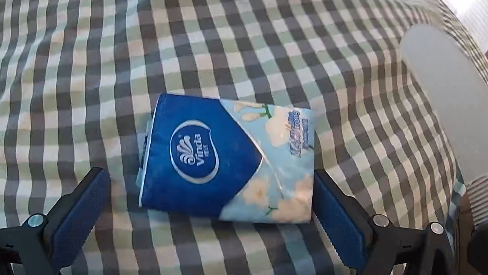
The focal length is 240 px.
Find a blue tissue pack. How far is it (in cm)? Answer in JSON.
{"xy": [229, 159], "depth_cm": 9.2}
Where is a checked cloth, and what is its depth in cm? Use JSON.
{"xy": [218, 24], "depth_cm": 14.7}
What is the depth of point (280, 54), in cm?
13.8
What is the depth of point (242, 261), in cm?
8.6
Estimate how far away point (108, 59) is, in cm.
13.2
